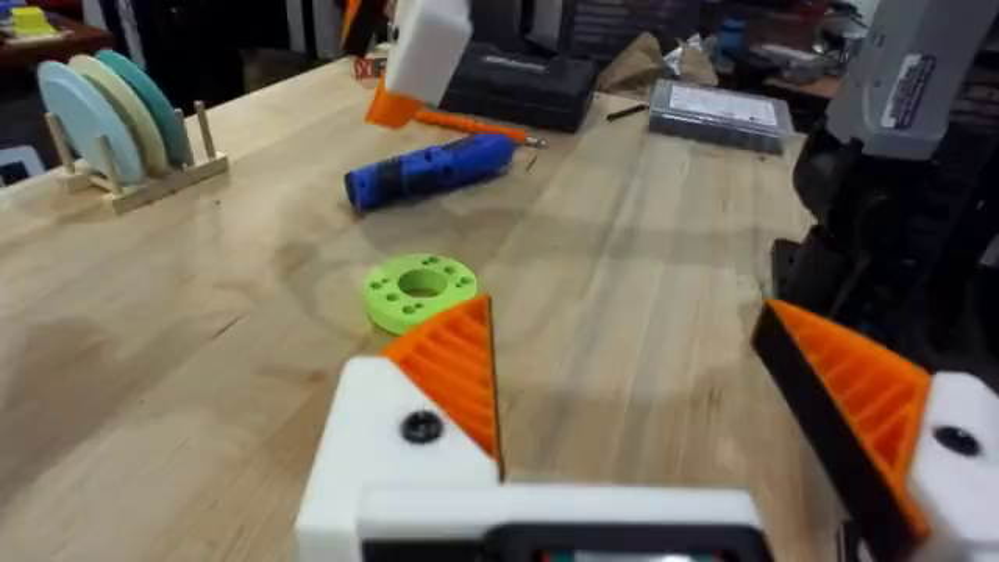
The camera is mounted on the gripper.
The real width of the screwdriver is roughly 5 centimetres.
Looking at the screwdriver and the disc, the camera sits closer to the disc.
